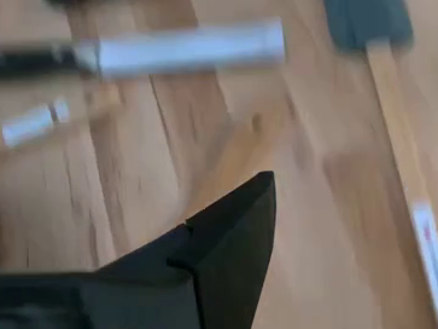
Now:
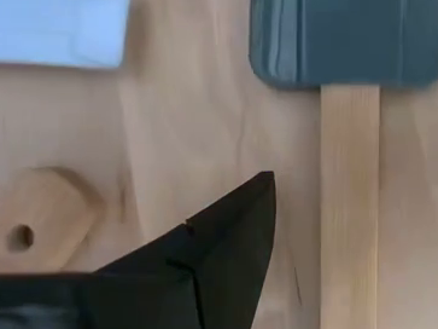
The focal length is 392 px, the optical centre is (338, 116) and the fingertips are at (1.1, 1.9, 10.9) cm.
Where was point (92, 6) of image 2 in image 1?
[268, 31]
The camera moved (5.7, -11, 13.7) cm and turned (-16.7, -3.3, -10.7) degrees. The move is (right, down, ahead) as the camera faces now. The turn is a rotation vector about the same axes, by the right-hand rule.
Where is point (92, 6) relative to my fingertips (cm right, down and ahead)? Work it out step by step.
Match in image 1: (268, 31)
Lens distortion: small
With the camera's turn undone = (268, 31) rotated by (16.7, 3.3, 10.7) degrees = (314, -110)
Parallax in x = 314 - 92 = 222 px
Pixels from centre = 314 - 338 = -24 px
Depth = (focal length * move right - pixels from centre * move ahead) / parallax = (392 * 5.7 - (-24) * 13.7) / 222 = (2234.4 - (-328.8)) / 222 = 2563.2 / 222 = 11.5 cm
Right of the camera = (x - centre x) * depth / focal length = (92 - 338) * 11.5 / 392 = -7.2 cm
Down from the camera = (y - centre y) * depth / focal length = (6 - 116) * 11.5 / 392 = -3.2 cm
Offset = (right, down, depth) - fingertips = (-7.2, -3.2, 11.5) - (1.1, 1.9, 10.9) = (-8.3, -5.1, 0.6) cm
Would closing now pinch that exact spot? no
